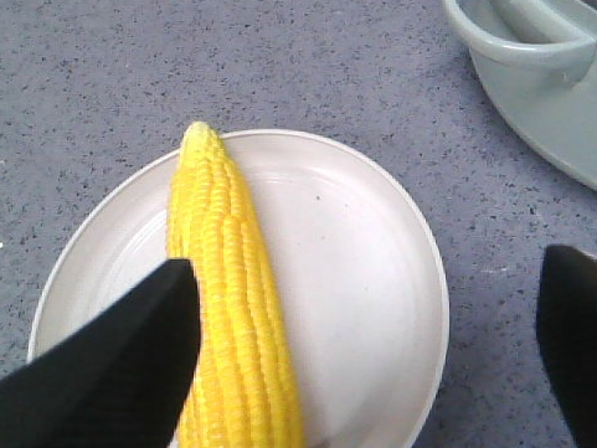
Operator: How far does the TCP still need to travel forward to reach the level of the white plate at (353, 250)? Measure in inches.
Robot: 6.7 inches
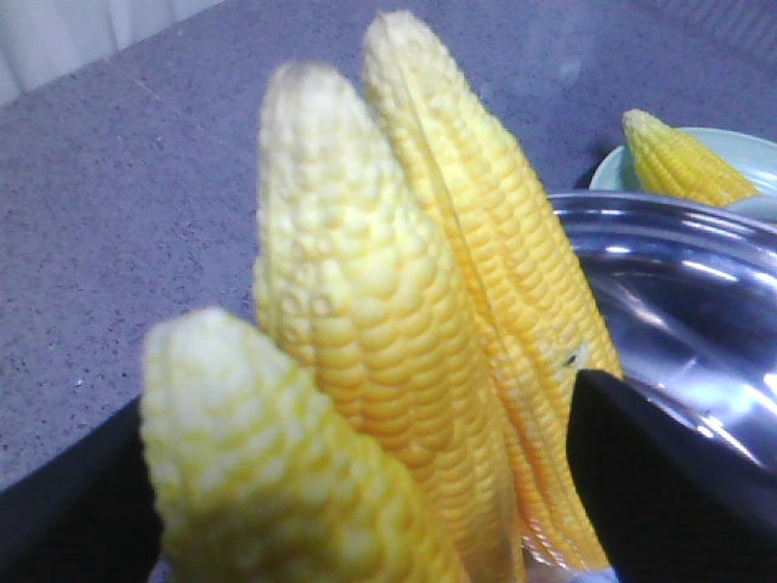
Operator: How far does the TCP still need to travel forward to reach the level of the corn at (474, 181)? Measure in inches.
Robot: 1.3 inches
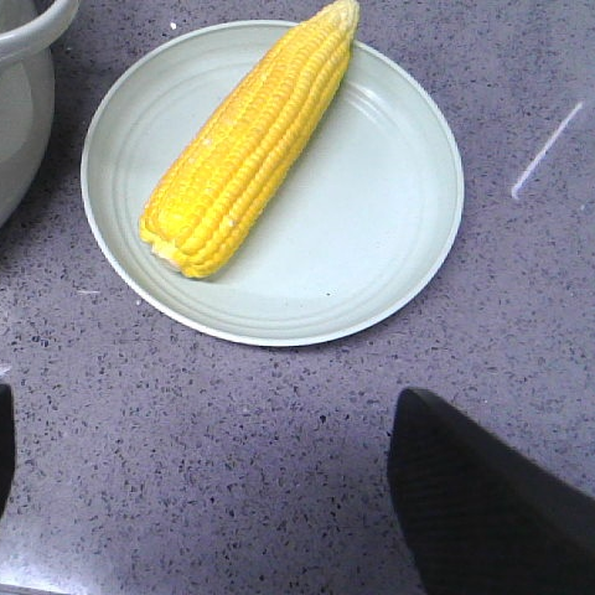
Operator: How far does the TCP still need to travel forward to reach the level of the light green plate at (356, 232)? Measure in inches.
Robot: 8.3 inches
